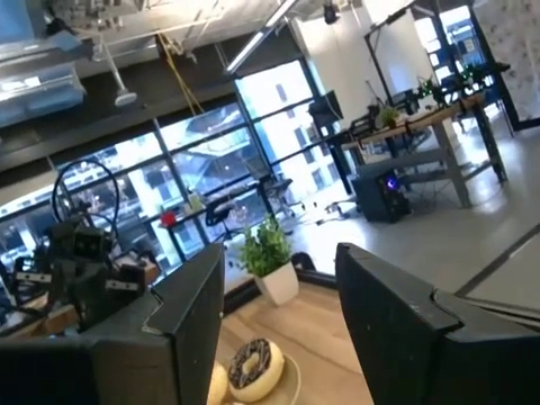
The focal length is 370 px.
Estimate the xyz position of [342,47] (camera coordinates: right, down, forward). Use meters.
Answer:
(0.958, -2.058, 4.882)

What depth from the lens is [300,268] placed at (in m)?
0.836

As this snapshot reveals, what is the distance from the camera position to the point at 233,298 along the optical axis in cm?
78.8

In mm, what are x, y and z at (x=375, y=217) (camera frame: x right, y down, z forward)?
(1058, 152, 3760)

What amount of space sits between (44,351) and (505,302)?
2.205 metres

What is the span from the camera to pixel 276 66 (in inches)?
196.35

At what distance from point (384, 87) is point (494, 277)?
3.400m

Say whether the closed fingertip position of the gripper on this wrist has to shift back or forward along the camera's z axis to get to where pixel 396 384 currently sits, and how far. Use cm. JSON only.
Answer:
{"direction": "back", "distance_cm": 3.3}

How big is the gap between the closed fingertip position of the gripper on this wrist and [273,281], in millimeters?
599

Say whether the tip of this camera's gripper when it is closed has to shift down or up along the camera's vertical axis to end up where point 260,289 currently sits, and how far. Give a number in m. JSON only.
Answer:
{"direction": "down", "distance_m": 0.158}

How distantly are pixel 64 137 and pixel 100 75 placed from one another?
0.869 m

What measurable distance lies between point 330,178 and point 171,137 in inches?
86.70

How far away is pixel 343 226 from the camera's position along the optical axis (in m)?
4.094

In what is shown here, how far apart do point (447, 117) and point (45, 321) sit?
319.9 centimetres

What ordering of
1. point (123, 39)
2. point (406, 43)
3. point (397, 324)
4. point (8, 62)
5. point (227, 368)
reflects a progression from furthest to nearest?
point (406, 43), point (123, 39), point (8, 62), point (227, 368), point (397, 324)

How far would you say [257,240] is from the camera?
0.698 m

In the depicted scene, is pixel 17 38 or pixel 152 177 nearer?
pixel 17 38

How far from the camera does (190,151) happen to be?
4.721m

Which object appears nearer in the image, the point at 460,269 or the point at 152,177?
the point at 460,269

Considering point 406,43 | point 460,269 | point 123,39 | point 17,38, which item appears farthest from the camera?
point 406,43

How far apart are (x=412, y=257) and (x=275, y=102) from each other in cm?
301.4

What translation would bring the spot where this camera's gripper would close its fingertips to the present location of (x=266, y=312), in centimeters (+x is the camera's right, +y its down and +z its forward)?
(-1.4, 19.2, 59.3)

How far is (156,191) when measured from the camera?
15.101ft

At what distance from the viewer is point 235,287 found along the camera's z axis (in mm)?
859

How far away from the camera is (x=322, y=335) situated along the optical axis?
1.783ft

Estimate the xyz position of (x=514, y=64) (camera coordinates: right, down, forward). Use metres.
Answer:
(2.862, -1.616, 4.375)

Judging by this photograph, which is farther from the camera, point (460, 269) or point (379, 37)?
point (379, 37)
